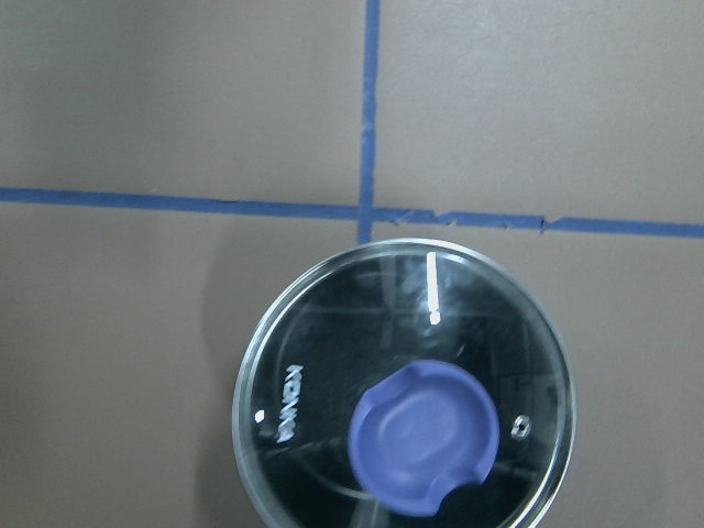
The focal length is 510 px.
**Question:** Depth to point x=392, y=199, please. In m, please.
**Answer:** 0.361 m.

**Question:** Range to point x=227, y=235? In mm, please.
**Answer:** 355 mm.

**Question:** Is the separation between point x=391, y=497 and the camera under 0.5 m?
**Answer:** Yes.

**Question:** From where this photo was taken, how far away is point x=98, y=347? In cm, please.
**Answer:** 34.8 cm.

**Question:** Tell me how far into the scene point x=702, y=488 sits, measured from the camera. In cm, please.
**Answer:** 36.1 cm.

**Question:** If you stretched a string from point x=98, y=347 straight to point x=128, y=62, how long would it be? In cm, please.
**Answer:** 19.9 cm.

